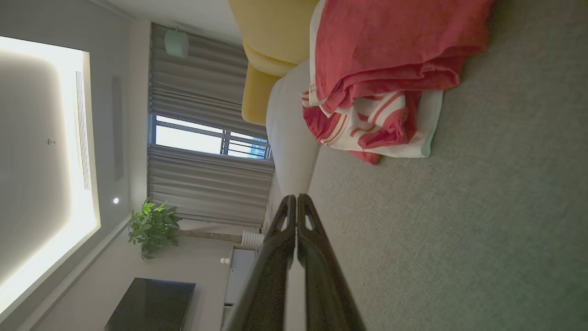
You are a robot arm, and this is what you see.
Input: Distance from camera to pixel column 74, row 95 minus distance to pixel column 387, row 231: what is it? Use metres. Roughly is fine.
Output: 2.2 meters
Input: How much further from the camera does pixel column 99, row 52 appear to be than the garment at column 390, row 60? Use metres. Roughly is fine.
Output: 2.3 meters
Input: At what distance from the camera does pixel column 74, row 71 appear? Use metres. Roughly is fine.
Output: 2.3 meters
Input: Which of pixel column 64, row 102 and pixel column 259, row 183 is at the front, depth-wise?
Output: Pixel column 64, row 102
Input: Is the camera more than 5.2 meters away from pixel column 65, row 80? Yes or no?
Output: No
